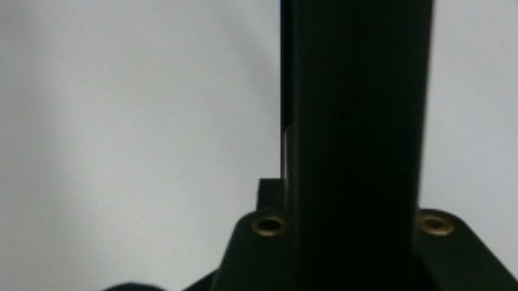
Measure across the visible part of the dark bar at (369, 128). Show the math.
Physical size ≈ 1.4 cm
Edges: (291, 128), (422, 128)
Apparent size = 422 - 291 = 131 px
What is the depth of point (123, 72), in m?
0.27
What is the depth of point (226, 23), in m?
0.32
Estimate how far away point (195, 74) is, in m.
0.28
